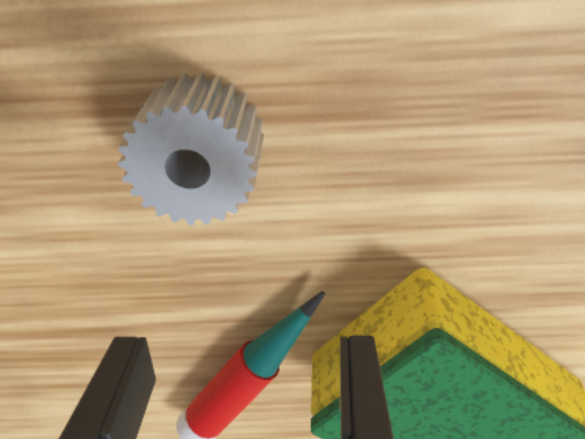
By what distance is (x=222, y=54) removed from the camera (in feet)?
0.494

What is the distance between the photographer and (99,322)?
0.210 m

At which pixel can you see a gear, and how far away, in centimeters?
[201,130], 13.9 centimeters

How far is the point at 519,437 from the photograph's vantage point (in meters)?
0.184

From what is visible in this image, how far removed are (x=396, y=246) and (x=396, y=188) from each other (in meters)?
0.022

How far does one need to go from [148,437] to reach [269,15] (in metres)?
0.188

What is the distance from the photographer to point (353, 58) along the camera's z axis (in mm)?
149

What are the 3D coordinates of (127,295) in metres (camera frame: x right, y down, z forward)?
(-0.057, 0.027, 0.202)

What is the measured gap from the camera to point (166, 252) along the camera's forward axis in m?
0.190

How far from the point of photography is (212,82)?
0.492ft

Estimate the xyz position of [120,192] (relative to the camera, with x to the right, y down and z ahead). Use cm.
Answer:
(-5.3, -0.8, 17.8)

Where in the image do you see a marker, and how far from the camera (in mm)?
(242, 379), 202 mm

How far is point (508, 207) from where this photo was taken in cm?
17.4

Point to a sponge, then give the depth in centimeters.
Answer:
(466, 401), 17.5 centimeters

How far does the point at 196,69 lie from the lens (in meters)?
0.153
